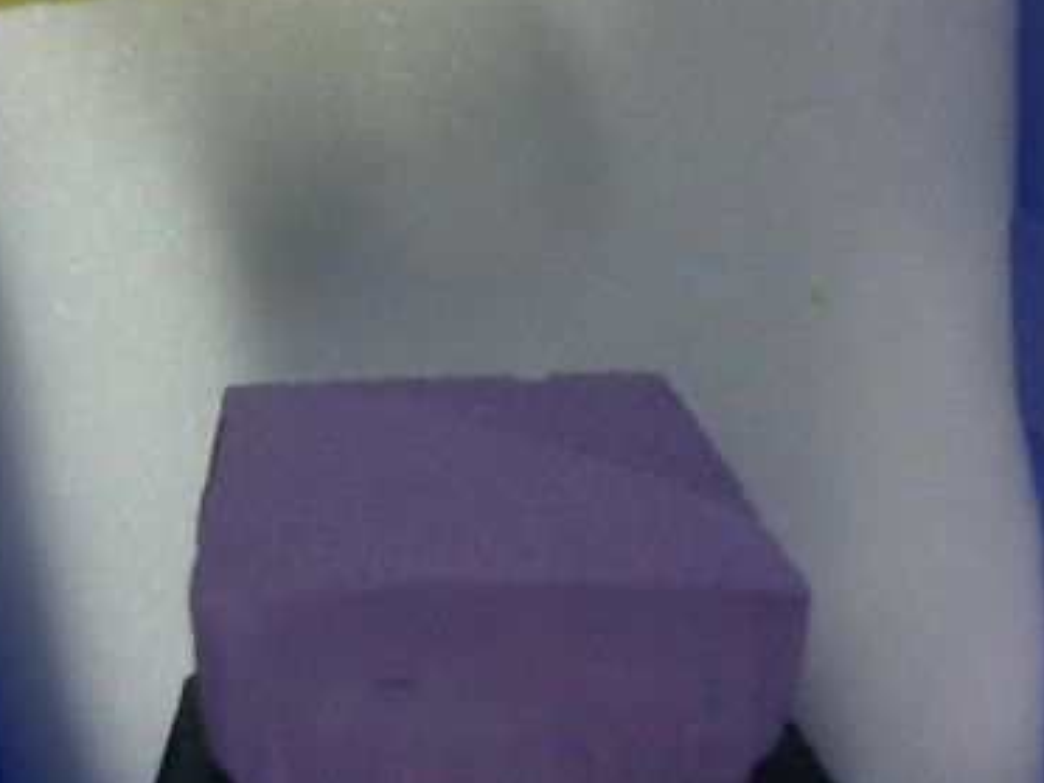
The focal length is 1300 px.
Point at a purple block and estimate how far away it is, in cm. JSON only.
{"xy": [503, 613], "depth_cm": 11.8}
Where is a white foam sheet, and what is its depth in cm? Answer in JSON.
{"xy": [607, 65], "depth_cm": 18.7}
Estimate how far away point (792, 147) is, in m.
0.187
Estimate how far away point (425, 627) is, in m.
0.118
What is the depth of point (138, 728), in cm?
21.7
